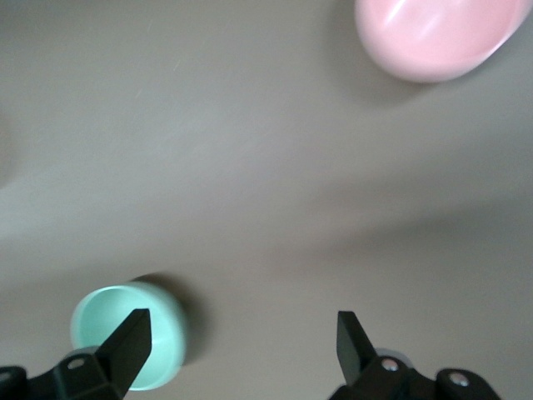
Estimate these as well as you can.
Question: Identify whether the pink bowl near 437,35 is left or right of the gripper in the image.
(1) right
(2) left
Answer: 1

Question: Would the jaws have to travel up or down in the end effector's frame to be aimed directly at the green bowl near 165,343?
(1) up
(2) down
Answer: 2

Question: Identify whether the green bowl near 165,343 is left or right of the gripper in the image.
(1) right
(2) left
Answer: 2

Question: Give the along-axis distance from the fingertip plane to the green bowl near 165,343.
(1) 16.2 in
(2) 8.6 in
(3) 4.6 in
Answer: 2

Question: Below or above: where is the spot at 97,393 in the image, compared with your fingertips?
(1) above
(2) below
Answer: 2

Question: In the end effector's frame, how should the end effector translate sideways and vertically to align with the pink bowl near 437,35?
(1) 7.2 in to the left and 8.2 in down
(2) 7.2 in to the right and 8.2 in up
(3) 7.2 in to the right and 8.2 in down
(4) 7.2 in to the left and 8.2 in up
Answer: 2

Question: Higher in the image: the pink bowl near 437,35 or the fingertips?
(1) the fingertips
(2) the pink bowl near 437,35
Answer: 2

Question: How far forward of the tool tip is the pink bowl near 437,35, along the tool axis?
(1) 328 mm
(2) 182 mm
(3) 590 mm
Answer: 2

